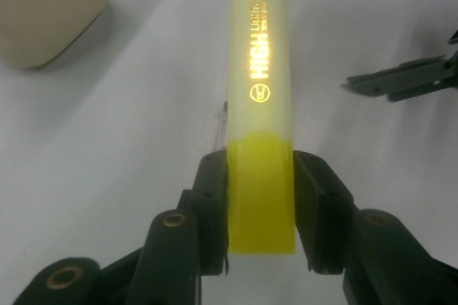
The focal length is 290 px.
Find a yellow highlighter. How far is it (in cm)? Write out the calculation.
Pixel: (258, 84)
Edges: (228, 126), (291, 126)
Apparent size = 291 - 228 = 63 px
True size ≈ 2.0 cm
Depth = focal length · true size / apparent size = 290 · 2.0 / 63 = 9.2 cm
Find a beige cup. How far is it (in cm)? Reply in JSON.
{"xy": [24, 30], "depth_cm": 13.9}
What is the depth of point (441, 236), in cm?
17.4
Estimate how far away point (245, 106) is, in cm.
8.8
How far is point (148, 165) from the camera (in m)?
0.161
